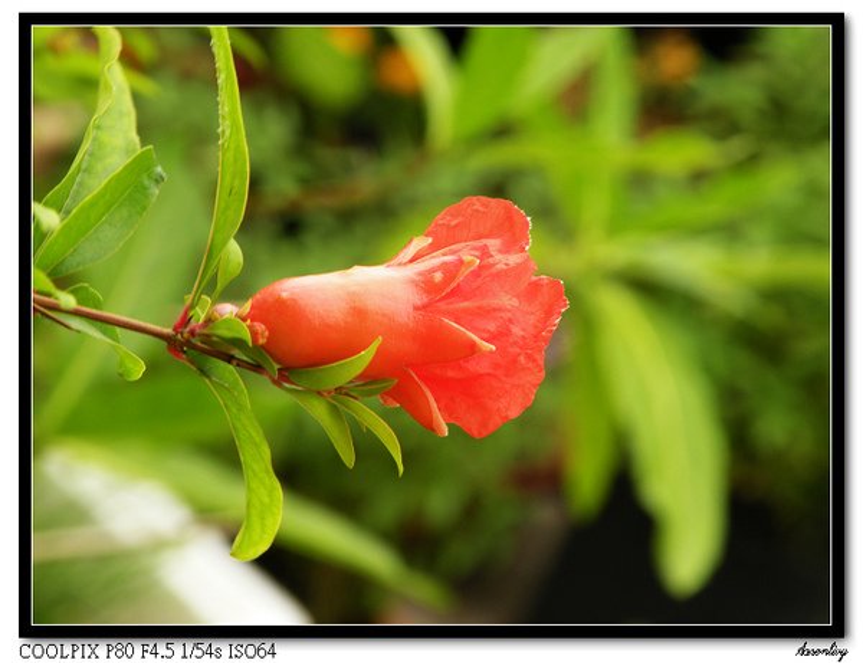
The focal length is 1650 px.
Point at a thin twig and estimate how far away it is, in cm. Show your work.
Position in the image: (143, 330)
Endpoints: (33, 298), (266, 373)
Span in the image = √((266 − 33)² + (373 − 298)²) = 245 px
Actual span ≈ 3.6 cm
Depth = focal length × actual span ÷ span in the image = 1650 × 3.6 ÷ 245 = 24.2 cm
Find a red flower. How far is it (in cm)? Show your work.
Position in the image: (430, 318)
Endpoints: (249, 321), (565, 307)
Span in the image = √((565 − 249)² + (321 − 307)²) = 316 px
Actual span ≈ 4.6 cm
Depth = focal length × actual span ÷ span in the image = 1650 × 4.6 ÷ 316 = 24.0 cm
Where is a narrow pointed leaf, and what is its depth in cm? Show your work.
Position in the image: (668, 435)
Endpoints: (624, 288), (705, 581)
Span in the image = √((705 − 624)² + (581 − 288)²) = 304 px
Actual span ≈ 9.1 cm
Depth = focal length × actual span ÷ span in the image = 1650 × 9.1 ÷ 304 = 49.4 cm
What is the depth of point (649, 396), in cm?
49.5
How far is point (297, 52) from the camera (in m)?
0.589
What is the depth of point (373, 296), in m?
0.237
